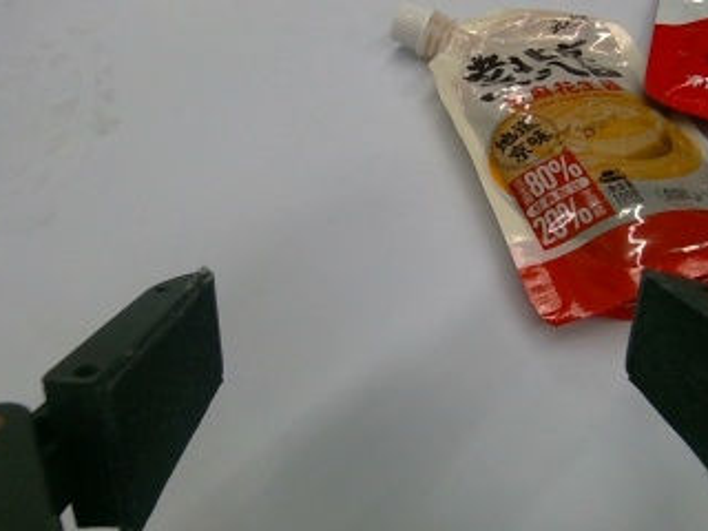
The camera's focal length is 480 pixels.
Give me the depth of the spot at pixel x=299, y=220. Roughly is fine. 181 millimeters or so.
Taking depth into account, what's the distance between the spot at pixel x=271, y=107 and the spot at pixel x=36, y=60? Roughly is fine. ~145 millimeters
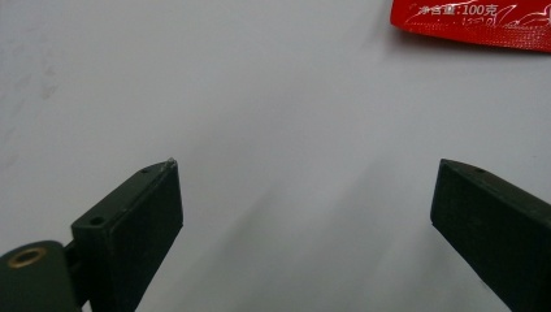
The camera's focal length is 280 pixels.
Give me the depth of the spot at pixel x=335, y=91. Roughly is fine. 157 millimeters or so.
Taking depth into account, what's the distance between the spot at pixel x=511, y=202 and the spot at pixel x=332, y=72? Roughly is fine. ~117 millimeters
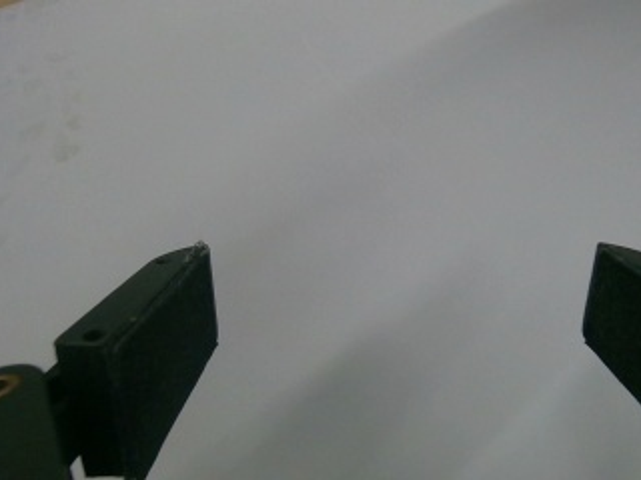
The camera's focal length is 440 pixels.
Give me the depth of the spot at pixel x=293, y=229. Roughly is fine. 181 millimeters or so.
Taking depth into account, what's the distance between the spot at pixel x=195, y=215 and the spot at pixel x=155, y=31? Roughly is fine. ~162 millimeters
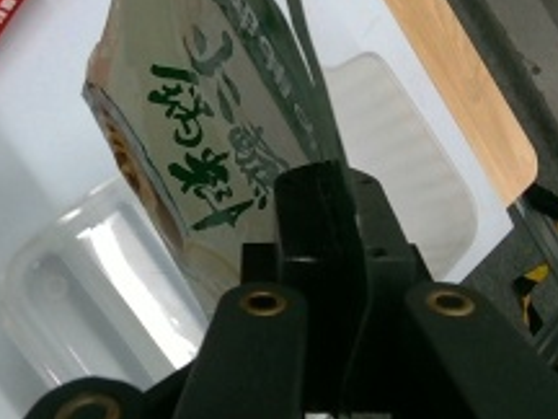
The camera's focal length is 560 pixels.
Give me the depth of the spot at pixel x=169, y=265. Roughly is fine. 332 millimeters or so.
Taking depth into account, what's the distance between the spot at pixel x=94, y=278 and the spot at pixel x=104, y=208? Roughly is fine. ~40 millimeters
